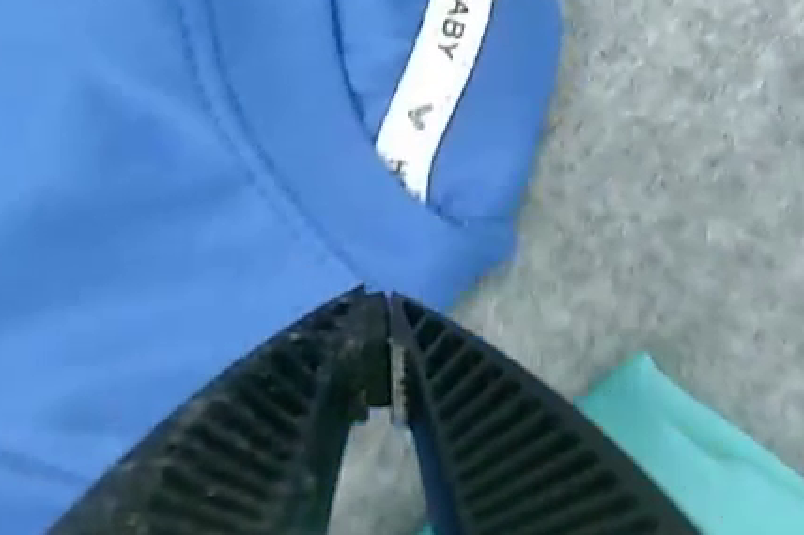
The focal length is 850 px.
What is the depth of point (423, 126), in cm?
15.9
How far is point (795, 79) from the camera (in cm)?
17.4
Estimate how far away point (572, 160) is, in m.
0.172
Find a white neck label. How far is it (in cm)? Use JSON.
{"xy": [436, 57], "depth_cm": 15.6}
